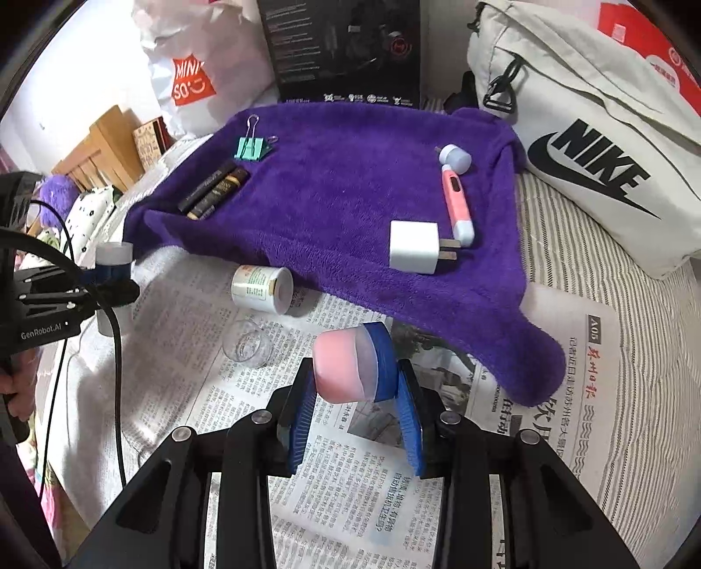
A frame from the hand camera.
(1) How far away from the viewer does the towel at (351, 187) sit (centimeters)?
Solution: around 21.8 centimeters
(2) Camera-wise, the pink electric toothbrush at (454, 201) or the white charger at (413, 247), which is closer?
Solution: the white charger
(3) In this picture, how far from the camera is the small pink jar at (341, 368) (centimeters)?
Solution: around 10.8 centimeters
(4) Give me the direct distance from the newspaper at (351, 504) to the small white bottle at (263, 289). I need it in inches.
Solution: around 5.1 inches
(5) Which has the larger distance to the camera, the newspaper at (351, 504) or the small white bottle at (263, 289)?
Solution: the small white bottle
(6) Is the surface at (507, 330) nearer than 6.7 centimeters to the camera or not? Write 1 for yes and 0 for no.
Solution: 0
